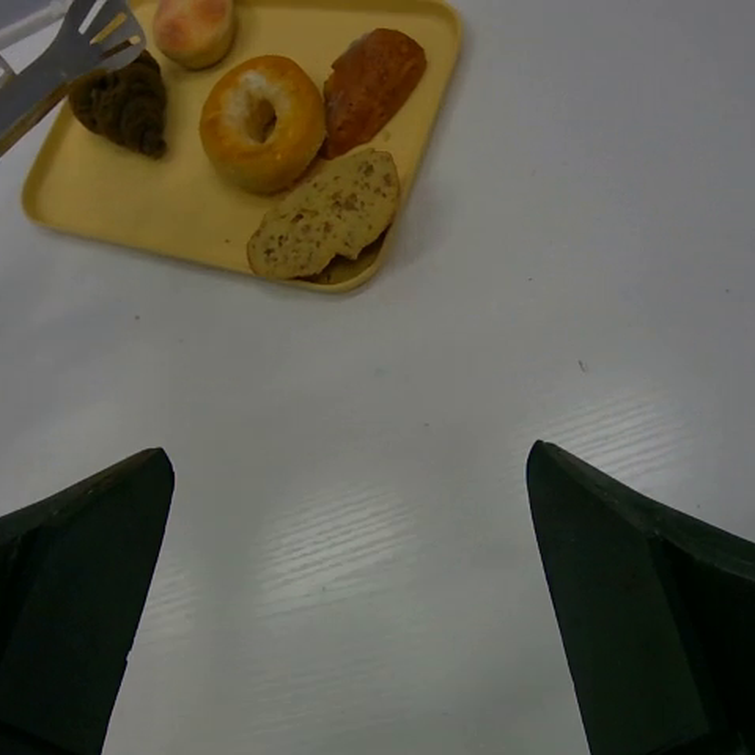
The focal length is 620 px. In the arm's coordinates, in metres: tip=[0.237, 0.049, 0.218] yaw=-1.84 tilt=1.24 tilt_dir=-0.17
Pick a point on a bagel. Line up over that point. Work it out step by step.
Bagel: at (263, 110)
Going straight down, the gripper lands at: (471, 539)
Gap right in the picture ≈ -0.110 m
Gap up in the picture ≈ 0.274 m
Picture right, in the arm's axes = (cos(yaw), sin(yaw)) = (cos(-1.84), sin(-1.84)) = (-0.266, -0.964)
Picture up, in the arm's axes = (-sin(yaw), cos(yaw)) = (0.964, -0.266)
Move = gap right × picture right + gap up × picture up = -0.110 × (-0.266, -0.964) + 0.274 × (0.964, -0.266) = (0.293, 0.033) m
Target = tip + move = (0.237, 0.049) + (0.293, 0.033) = (0.530, 0.082) m
Length of the move = √(0.293² + 0.033²) = 0.295 m
Already lined up (within 0.02 m)? 0.295 ≥ 0.02, so no
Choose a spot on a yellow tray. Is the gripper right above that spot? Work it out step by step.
Yellow tray: at (92, 189)
Going straight down, the gripper lands at: (471, 539)
Gap right in the picture ≈ -0.264 m
Gap up in the picture ≈ 0.266 m
Picture right, in the arm's axes = (cos(yaw), sin(yaw)) = (cos(-1.84), sin(-1.84)) = (-0.266, -0.964)
Picture up, in the arm's axes = (-sin(yaw), cos(yaw)) = (0.964, -0.266)
Move = gap right × picture right + gap up × picture up = -0.264 × (-0.266, -0.964) + 0.266 × (0.964, -0.266) = (0.327, 0.184) m
Target = tip + move = (0.237, 0.049) + (0.327, 0.184) = (0.564, 0.233) m
Length of the move = √(0.327² + 0.184²) = 0.375 m
Lined up (within 0.02 m)? 0.375 ≥ 0.02, so no
